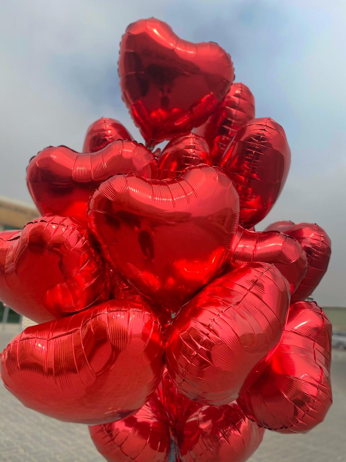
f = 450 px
> For my lab report, what is the width of the foil balloon @ (161,223)? Give it in metres. Answer in a sentence.
Width-wise, the foil balloon @ (161,223) comes in at 0.350 metres.
> So how far away from us is the foil balloon @ (161,223) in this picture? Give it in metres. Answer in a sentence.
From where the picture was taken, the foil balloon @ (161,223) is about 1.096 metres away.
